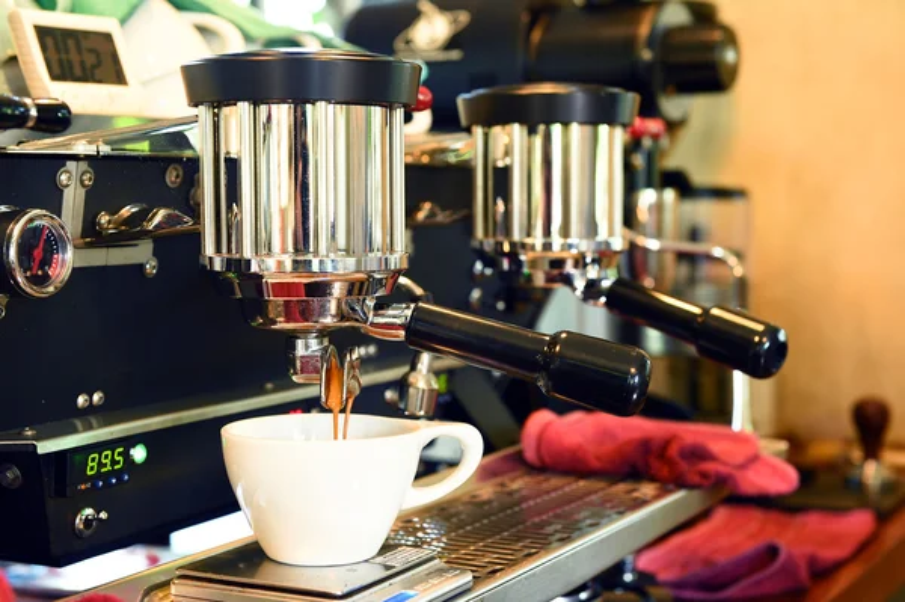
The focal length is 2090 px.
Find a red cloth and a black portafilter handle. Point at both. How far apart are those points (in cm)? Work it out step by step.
Red cloth: pixel (655, 451), depth: about 124.3 cm
Black portafilter handle: pixel (539, 358), depth: about 92.6 cm
Offset across the image: about 10.4 cm
Depth offset = 124.3 - 92.6 = 31.7 cm
Distance = sqrt(offset across the image^2 + depth offset^2) = sqrt(10.4^2 + 31.7^2) = 33.4 cm
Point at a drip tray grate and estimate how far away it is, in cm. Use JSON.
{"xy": [519, 521], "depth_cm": 110.2}
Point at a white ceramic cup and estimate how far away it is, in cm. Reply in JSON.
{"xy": [334, 480], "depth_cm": 92.2}
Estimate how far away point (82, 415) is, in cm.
99.6
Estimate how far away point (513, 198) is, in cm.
118.4
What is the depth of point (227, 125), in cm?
92.6
